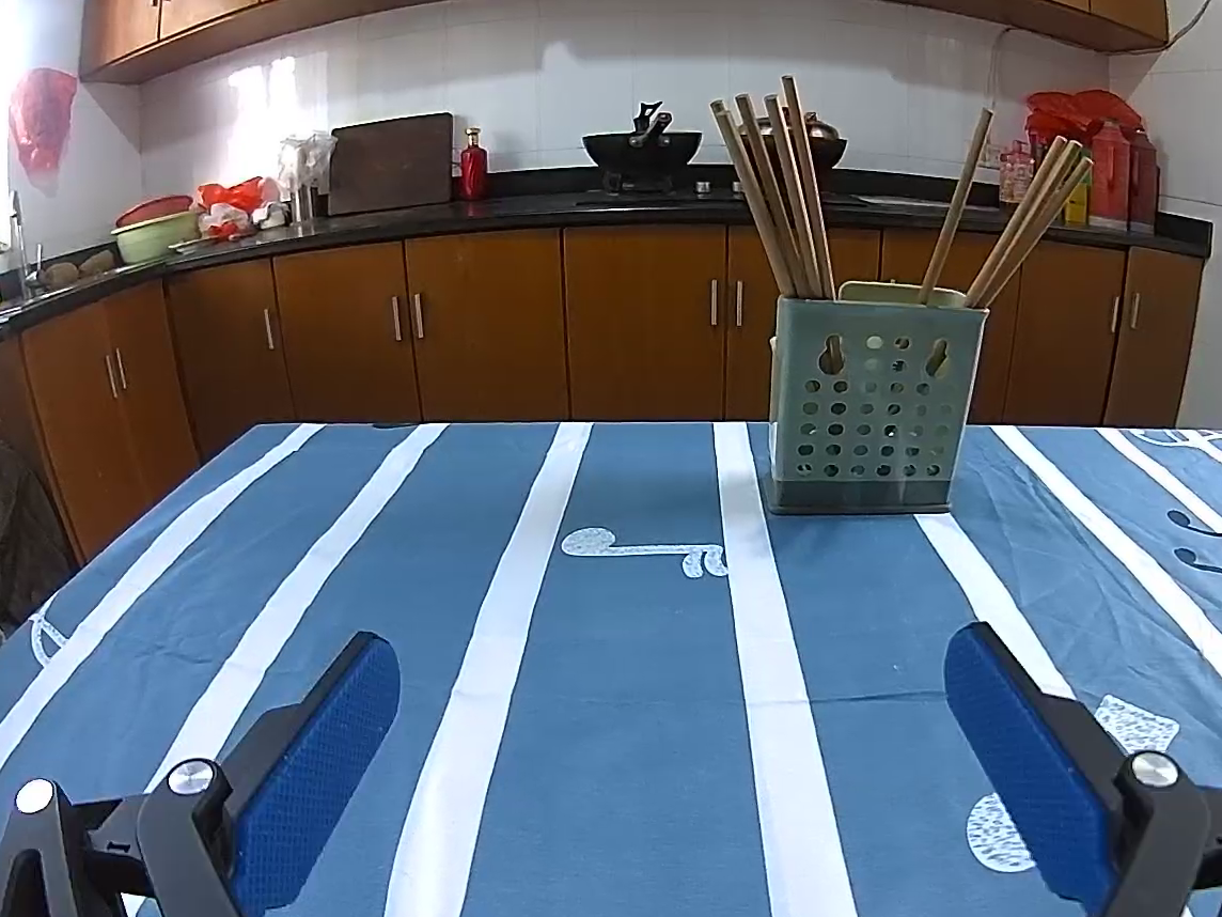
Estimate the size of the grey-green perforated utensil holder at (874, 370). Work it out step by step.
Actual span: about 15.5 cm
Edges: (873, 513), (882, 283)
Span in pixels = sqrt((882 - 873)^2 + (513 - 283)^2) = 230 px
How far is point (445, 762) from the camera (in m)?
0.233
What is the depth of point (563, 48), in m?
1.732
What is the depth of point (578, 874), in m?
0.190
